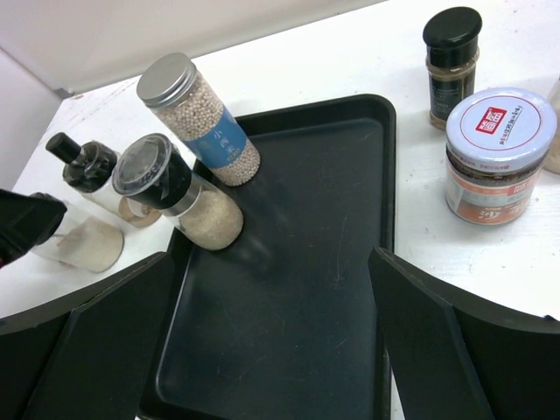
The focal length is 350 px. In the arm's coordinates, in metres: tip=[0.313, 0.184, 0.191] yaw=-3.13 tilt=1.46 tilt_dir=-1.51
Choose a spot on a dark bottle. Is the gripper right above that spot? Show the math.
Dark bottle: pixel (450, 35)
Spot straight below the gripper: (361, 339)
Offset right in the image ≈ 0.121 m
Offset up in the image ≈ 0.186 m
Image right, in the arm's axes = (cos(yaw), sin(yaw)) = (cos(-3.13), sin(-3.13)) = (-1.000, -0.012)
Image up, in the arm's axes = (-sin(yaw), cos(yaw)) = (0.012, -1.000)
Move = offset right * image right + offset up * image up = 0.121 * (-1.000, -0.012) + 0.186 * (0.012, -1.000) = (-0.119, -0.187) m
Target = tip + move = (0.313, 0.184) + (-0.119, -0.187) = (0.194, -0.003) m
Length of the move = sqrt((-0.119)^2 + (-0.187)^2) = 0.222 m
Lined up (within 0.02 m)? 0.222 >= 0.02, so no
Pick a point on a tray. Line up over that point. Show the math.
Tray: pixel (273, 337)
Spot straight below the gripper: (361, 339)
Offset right in the image ≈ -0.078 m
Offset up in the image ≈ 0.010 m
Image right, in the arm's axes = (cos(yaw), sin(yaw)) = (cos(-3.13), sin(-3.13)) = (-1.000, -0.012)
Image up, in the arm's axes = (-sin(yaw), cos(yaw)) = (0.012, -1.000)
Move = offset right * image right + offset up * image up = -0.078 * (-1.000, -0.012) + 0.010 * (0.012, -1.000) = (0.078, -0.009) m
Target = tip + move = (0.313, 0.184) + (0.078, -0.009) = (0.391, 0.175) m
Length of the move = sqrt(0.078^2 + (-0.009)^2) = 0.079 m
Lined up before the move (within 0.02 m)? 0.079 >= 0.02, so no
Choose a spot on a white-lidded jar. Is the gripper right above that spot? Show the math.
White-lidded jar: pixel (500, 130)
Spot straight below the gripper: (361, 339)
Offset right in the image ≈ 0.126 m
Offset up in the image ≈ 0.094 m
Image right, in the arm's axes = (cos(yaw), sin(yaw)) = (cos(-3.13), sin(-3.13)) = (-1.000, -0.012)
Image up, in the arm's axes = (-sin(yaw), cos(yaw)) = (0.012, -1.000)
Move = offset right * image right + offset up * image up = 0.126 * (-1.000, -0.012) + 0.094 * (0.012, -1.000) = (-0.125, -0.096) m
Target = tip + move = (0.313, 0.184) + (-0.125, -0.096) = (0.188, 0.088) m
Length of the move = sqrt((-0.125)^2 + (-0.096)^2) = 0.158 m
Lined up (within 0.02 m)? 0.158 >= 0.02, so no
